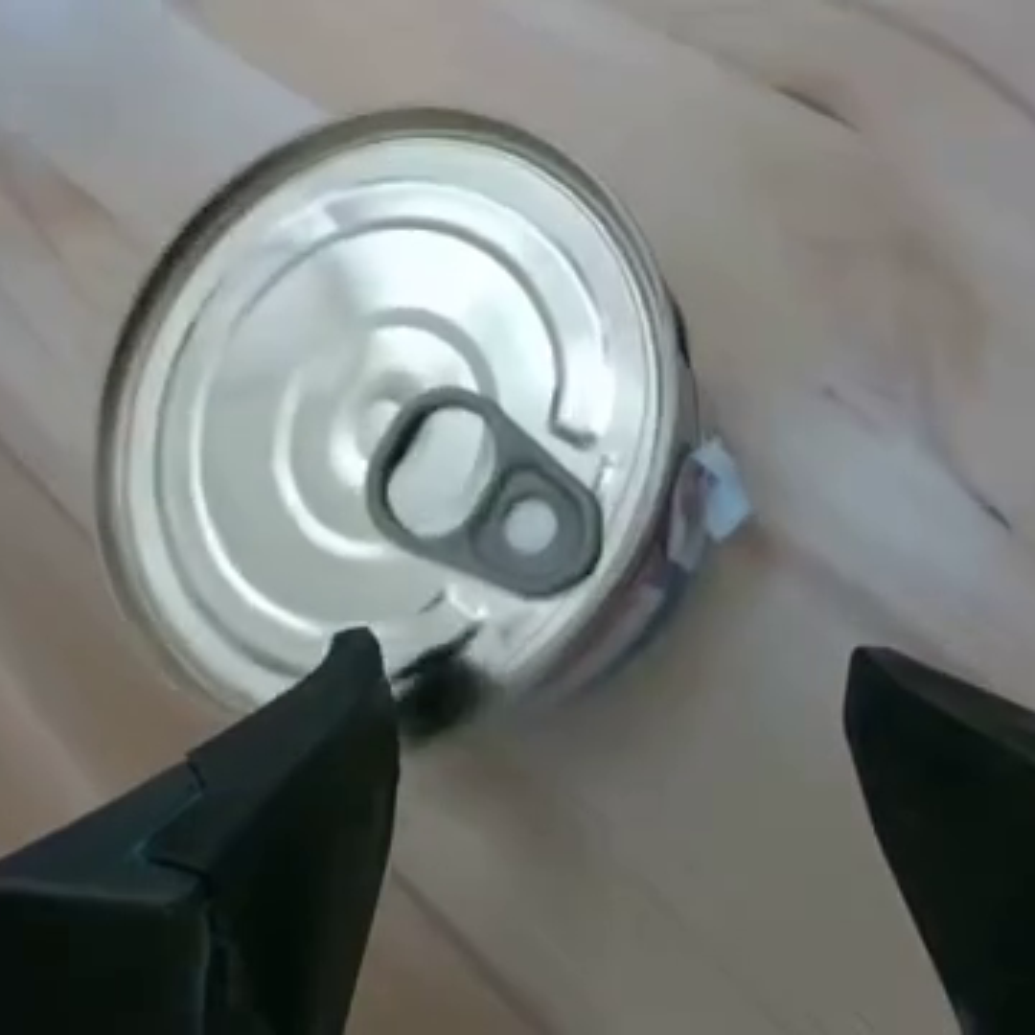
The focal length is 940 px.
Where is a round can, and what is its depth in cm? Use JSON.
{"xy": [403, 288], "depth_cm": 12.4}
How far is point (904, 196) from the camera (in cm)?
14.3
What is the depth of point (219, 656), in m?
0.123
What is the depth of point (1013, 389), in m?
0.133
